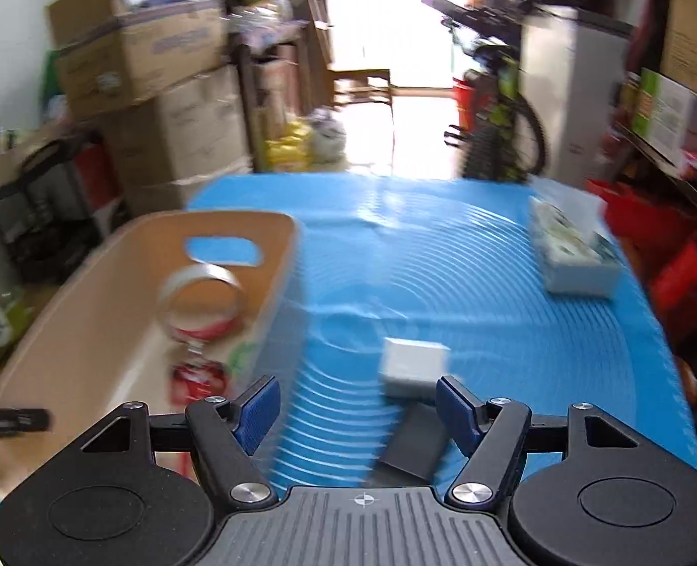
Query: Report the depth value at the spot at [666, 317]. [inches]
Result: 25.0 inches.
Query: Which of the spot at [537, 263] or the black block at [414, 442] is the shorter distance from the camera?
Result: The black block at [414, 442].
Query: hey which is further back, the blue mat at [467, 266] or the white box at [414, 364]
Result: The blue mat.
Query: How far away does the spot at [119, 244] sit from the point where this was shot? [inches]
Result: 12.5 inches.
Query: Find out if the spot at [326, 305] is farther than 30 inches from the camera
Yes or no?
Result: No.
